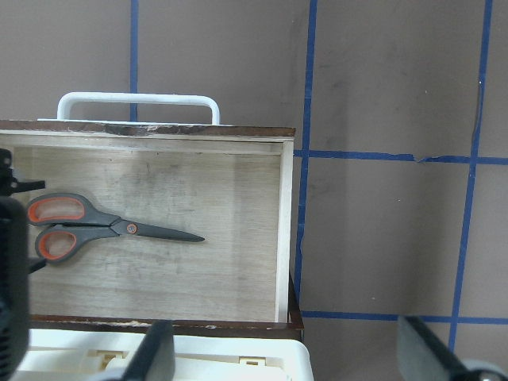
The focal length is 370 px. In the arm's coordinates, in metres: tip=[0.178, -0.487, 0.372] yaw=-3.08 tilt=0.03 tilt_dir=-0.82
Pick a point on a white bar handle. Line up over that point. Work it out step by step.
White bar handle: at (71, 98)
Going straight down, the gripper lands at: (272, 227)
Offset right in the picture: about -0.205 m
Offset up in the picture: about 0.142 m
Picture right, in the arm's axes = (cos(yaw), sin(yaw)) = (cos(-3.08), sin(-3.08)) = (-0.998, -0.062)
Picture up, in the arm's axes = (-sin(yaw), cos(yaw)) = (0.062, -0.998)
Move = offset right * picture right + offset up * picture up = -0.205 * (-0.998, -0.062) + 0.142 * (0.062, -0.998) = (0.213, -0.129) m
New position = tip + move = (0.178, -0.487) + (0.213, -0.129) = (0.391, -0.616) m
Length of the move = sqrt(0.213^2 + (-0.129)^2) = 0.249 m
Lined up already (within 0.02 m)? 0.249 >= 0.02, so no
